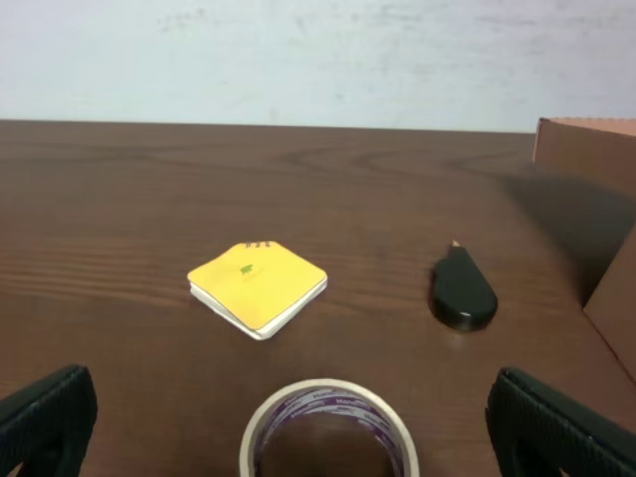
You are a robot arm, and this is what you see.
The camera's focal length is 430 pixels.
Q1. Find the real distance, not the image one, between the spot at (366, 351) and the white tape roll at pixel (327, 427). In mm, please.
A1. I get 63 millimeters.

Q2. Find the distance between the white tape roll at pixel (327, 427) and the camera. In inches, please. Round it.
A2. Around 10 inches.

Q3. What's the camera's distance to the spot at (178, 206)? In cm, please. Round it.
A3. Close to 44 centimeters.

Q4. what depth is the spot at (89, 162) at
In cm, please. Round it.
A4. That's 50 centimeters.

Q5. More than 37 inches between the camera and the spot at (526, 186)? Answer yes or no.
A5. no

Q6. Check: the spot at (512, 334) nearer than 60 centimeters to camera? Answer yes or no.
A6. yes

